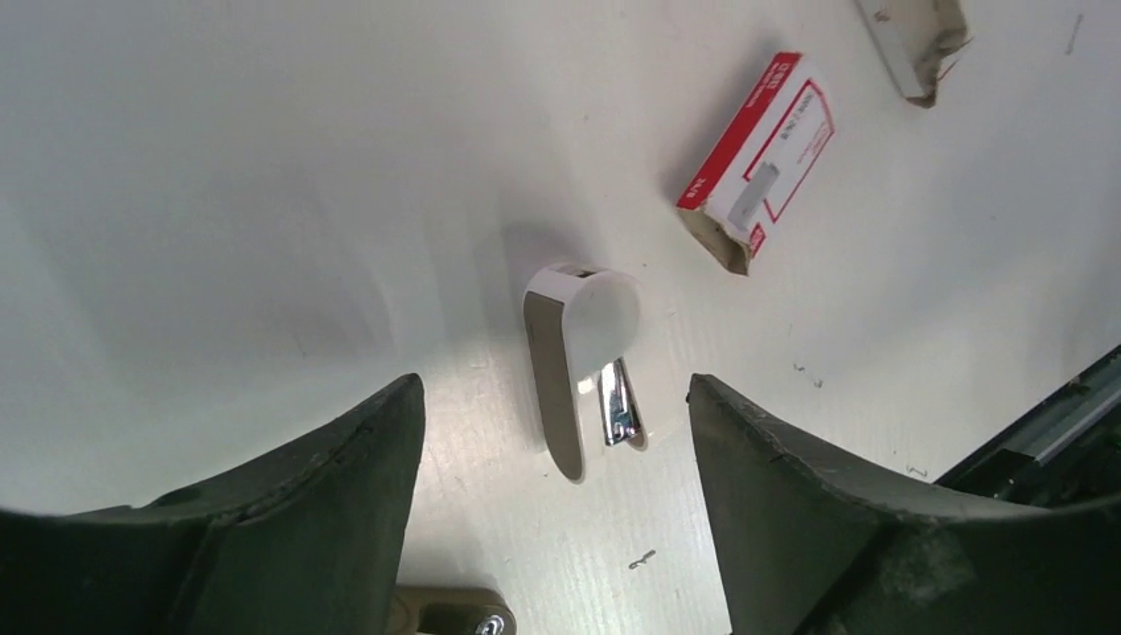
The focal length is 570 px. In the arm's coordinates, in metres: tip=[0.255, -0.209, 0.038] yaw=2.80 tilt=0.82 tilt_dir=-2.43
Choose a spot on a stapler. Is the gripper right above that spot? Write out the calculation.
Stapler: pixel (578, 332)
Going straight down, the gripper lands at: (510, 360)
Gap right in the image: about 0.010 m
Gap up in the image: about 0.013 m
Image right, in the arm's axes = (cos(yaw), sin(yaw)) = (cos(2.80), sin(2.80)) = (-0.942, 0.335)
Image up, in the arm's axes = (-sin(yaw), cos(yaw)) = (-0.335, -0.942)
Move = gap right * image right + gap up * image up = 0.010 * (-0.942, 0.335) + 0.013 * (-0.335, -0.942) = (-0.014, -0.009) m
New position = tip + move = (0.255, -0.209) + (-0.014, -0.009) = (0.241, -0.218) m
Distance to move = sqrt((-0.014)^2 + (-0.009)^2) = 0.017 m
Lined up (within 0.02 m)? 0.017 < 0.02, so yes
